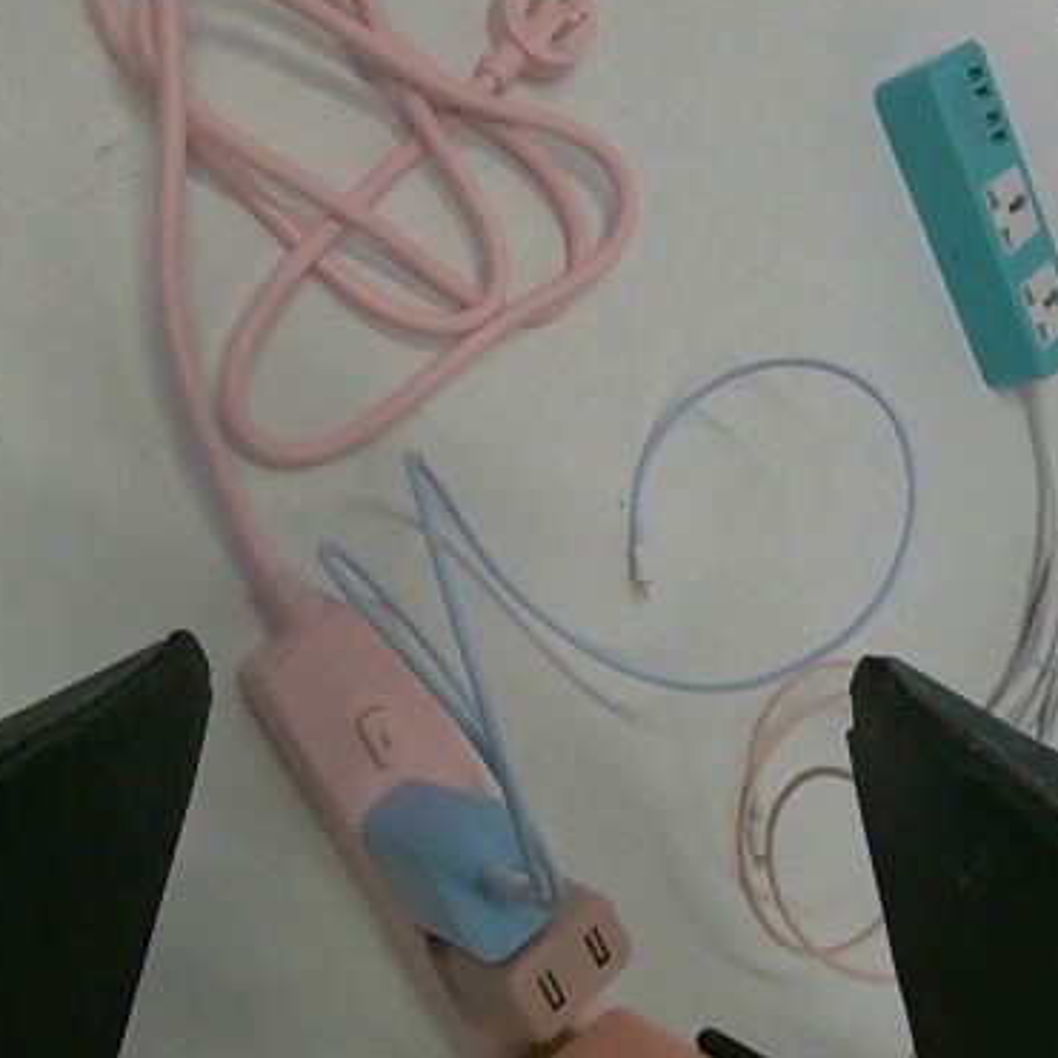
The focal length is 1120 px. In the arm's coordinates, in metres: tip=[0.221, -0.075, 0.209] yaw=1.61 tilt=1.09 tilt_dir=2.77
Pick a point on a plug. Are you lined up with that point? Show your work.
Plug: pixel (547, 18)
Spot straight below the gripper: (112, 643)
Error right in the picture ≈ 0.132 m
Error up in the picture ≈ 0.217 m
Picture right, in the arm's axes = (cos(yaw), sin(yaw)) = (cos(1.61), sin(1.61)) = (-0.039, 0.999)
Picture up, in the arm's axes = (-sin(yaw), cos(yaw)) = (-0.999, -0.039)
Move = error right × picture right + error up × picture up = 0.132 × (-0.039, 0.999) + 0.217 × (-0.999, -0.039) = (-0.222, 0.123) m
New position = tip + move = (0.221, -0.075) + (-0.222, 0.123) = (-0.001, 0.048) m
Distance to move = √((-0.222)² + 0.123²) = 0.254 m
Lined up (within 0.02 m)? 0.254 ≥ 0.02, so no
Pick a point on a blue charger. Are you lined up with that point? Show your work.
Blue charger: pixel (947, 118)
Spot straight below the gripper: (112, 643)
Error right in the picture ≈ 0.337 m
Error up in the picture ≈ 0.233 m
Picture right, in the arm's axes = (cos(yaw), sin(yaw)) = (cos(1.61), sin(1.61)) = (-0.039, 0.999)
Picture up, in the arm's axes = (-sin(yaw), cos(yaw)) = (-0.999, -0.039)
Move = error right × picture right + error up × picture up = 0.337 × (-0.039, 0.999) + 0.233 × (-0.999, -0.039) = (-0.246, 0.328) m
New position = tip + move = (0.221, -0.075) + (-0.246, 0.328) = (-0.025, 0.253) m
Distance to move = √((-0.246)² + 0.328²) = 0.410 m
Lined up (within 0.02 m)? 0.410 ≥ 0.02, so no
